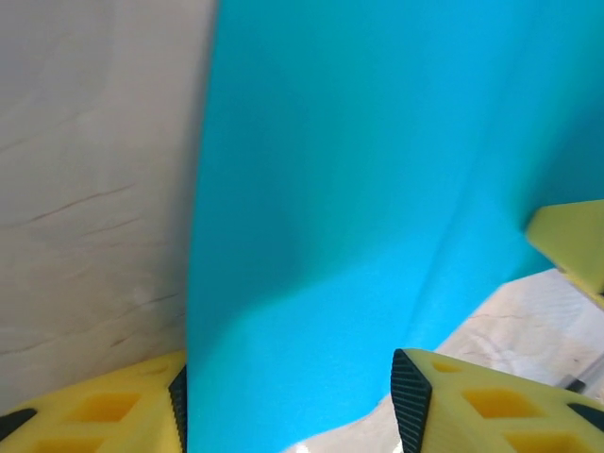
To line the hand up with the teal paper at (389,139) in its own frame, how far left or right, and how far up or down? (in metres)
0.024 to the right, 0.050 up
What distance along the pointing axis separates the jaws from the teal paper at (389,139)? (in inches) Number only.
1.2
